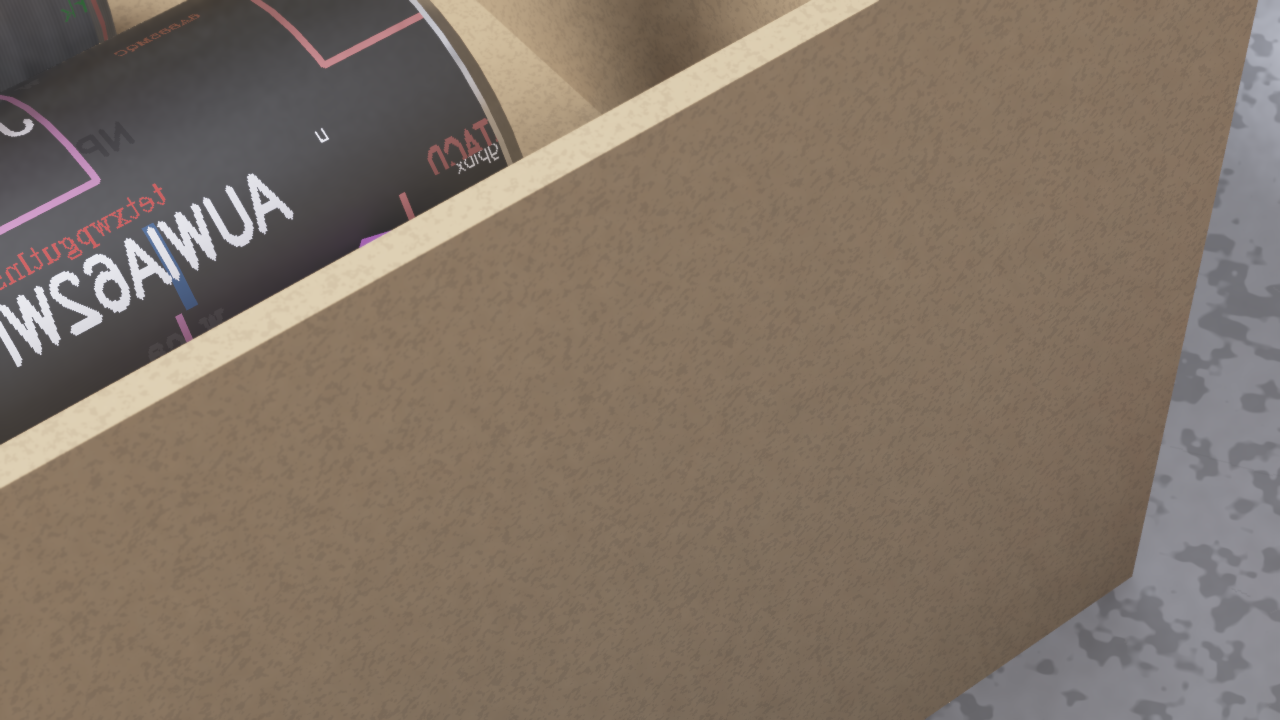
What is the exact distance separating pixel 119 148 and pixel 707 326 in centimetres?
13.1

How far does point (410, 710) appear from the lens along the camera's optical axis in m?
0.383

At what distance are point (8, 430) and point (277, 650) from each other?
0.110 meters

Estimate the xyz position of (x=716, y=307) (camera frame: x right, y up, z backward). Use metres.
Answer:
(0.009, 0.006, -0.370)

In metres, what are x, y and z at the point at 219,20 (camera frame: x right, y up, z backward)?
(-0.067, 0.054, -0.485)

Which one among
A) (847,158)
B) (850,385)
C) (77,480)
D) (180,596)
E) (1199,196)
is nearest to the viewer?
(77,480)

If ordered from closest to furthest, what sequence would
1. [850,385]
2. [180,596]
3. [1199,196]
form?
[180,596], [850,385], [1199,196]

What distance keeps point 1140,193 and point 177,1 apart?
0.238 meters

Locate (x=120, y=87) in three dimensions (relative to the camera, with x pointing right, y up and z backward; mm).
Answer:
(-81, 42, -473)

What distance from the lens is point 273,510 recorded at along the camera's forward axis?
1.104 ft

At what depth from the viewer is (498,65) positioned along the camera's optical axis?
0.583m

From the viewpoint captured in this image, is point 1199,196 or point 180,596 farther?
point 1199,196

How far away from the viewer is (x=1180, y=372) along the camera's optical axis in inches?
21.20

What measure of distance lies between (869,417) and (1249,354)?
0.150 m

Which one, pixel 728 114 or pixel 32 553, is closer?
pixel 32 553

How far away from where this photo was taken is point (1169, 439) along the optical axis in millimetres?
528

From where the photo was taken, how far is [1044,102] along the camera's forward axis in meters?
0.391

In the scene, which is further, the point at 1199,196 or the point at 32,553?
the point at 1199,196

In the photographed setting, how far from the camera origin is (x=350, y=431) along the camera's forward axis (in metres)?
0.336

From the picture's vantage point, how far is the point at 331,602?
356mm

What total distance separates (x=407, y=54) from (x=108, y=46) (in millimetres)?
48

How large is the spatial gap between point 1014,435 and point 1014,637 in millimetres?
58

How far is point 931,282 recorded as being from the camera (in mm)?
401
